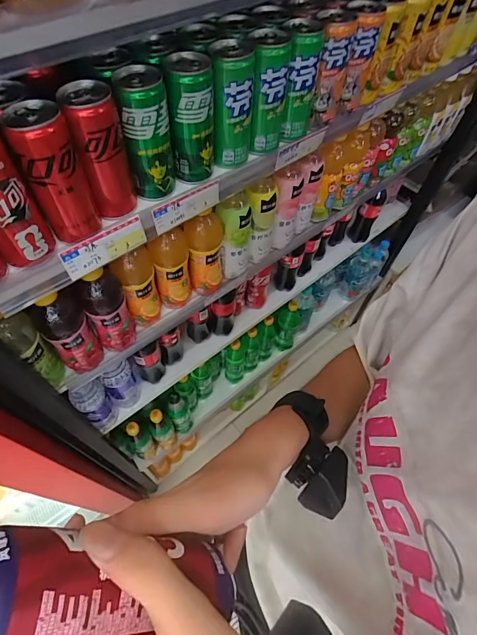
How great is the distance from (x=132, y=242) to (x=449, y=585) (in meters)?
0.42

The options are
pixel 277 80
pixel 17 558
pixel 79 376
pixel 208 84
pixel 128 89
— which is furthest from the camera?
pixel 79 376

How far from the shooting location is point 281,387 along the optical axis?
168.7cm

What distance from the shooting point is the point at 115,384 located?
28.88 inches

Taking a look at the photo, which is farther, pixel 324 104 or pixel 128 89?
pixel 324 104

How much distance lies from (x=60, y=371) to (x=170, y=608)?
48.6cm

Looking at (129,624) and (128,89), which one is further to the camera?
(128,89)

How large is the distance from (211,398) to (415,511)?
955mm

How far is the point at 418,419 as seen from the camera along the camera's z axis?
0.889 ft

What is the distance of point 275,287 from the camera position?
102.7 centimetres

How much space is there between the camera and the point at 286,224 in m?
0.68

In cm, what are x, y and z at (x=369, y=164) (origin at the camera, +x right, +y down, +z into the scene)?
(27.5, -32.6, 76.0)

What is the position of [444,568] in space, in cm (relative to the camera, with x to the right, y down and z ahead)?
(11.8, 14.4, 23.3)

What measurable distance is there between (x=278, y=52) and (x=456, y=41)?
44.9 cm

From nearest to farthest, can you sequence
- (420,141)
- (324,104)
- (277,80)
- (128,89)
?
(128,89), (277,80), (324,104), (420,141)

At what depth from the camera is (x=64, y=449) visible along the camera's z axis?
61.5 centimetres

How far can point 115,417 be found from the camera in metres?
0.81

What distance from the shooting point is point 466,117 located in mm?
925

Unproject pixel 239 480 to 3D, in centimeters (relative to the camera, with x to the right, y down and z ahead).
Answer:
(-0.1, 10.2, 24.3)

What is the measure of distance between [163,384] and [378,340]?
0.62m

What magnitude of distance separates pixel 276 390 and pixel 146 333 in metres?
1.11

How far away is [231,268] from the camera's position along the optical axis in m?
0.67
